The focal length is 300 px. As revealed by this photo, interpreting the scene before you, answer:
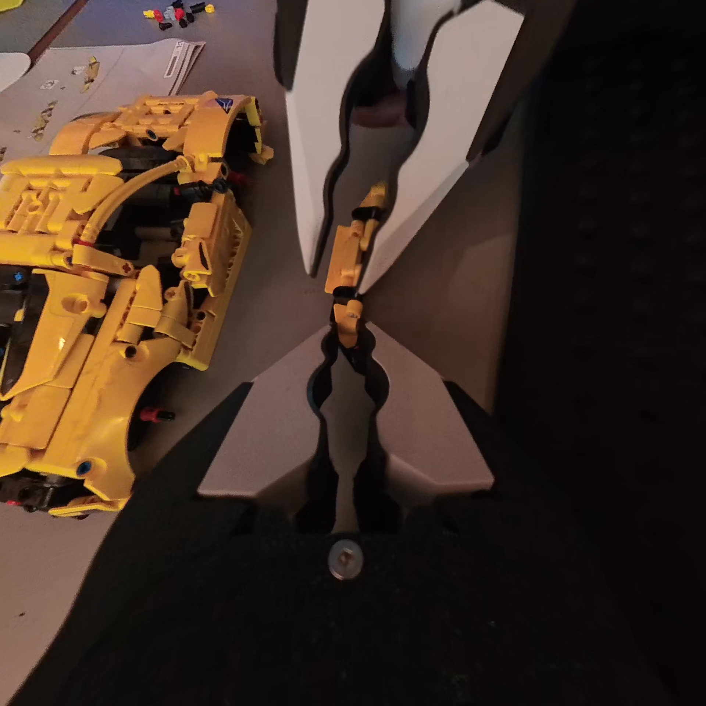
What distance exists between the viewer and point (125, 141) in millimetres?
186

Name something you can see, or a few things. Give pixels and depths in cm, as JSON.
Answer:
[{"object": "yellow lego car", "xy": [95, 305], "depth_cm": 12.7}]

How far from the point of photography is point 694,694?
9.2cm

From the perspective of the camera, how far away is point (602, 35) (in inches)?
7.42

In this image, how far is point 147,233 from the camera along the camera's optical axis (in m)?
0.17

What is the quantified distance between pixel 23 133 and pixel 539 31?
0.38 meters

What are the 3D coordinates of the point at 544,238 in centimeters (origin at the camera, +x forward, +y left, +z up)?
(15.4, -9.9, 6.0)

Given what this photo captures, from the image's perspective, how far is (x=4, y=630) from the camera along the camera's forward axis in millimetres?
139

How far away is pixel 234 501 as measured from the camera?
0.06 metres

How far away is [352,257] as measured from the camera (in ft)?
0.48

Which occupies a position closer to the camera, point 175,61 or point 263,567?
point 263,567

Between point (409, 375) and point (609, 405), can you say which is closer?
point (409, 375)

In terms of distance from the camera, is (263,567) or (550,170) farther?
(550,170)

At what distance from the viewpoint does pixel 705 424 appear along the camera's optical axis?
0.12 metres

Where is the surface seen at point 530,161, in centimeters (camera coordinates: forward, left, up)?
(18.0, -10.8, 11.6)

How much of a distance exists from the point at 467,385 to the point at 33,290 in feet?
0.64

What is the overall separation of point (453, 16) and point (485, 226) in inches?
4.01

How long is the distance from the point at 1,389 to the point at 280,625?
0.489 feet
